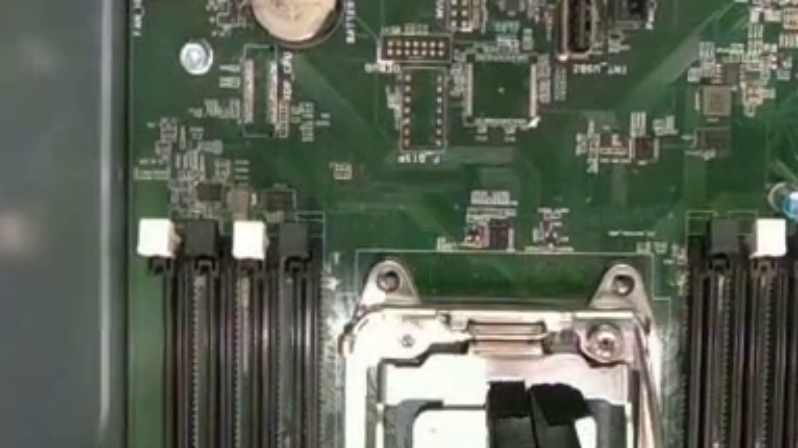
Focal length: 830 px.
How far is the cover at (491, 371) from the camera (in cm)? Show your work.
Real span: about 7.4 cm
Edges: (345, 377), (660, 366)
Span in pixels = sqrt((660 - 345)^2 + (377 - 366)^2) = 315 px
Distance from the camera = focal length * real span / span in pixels = 830 * 7.4 / 315 = 19.5 cm
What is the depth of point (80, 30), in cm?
17.6
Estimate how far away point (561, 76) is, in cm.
19.7
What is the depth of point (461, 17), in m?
0.196
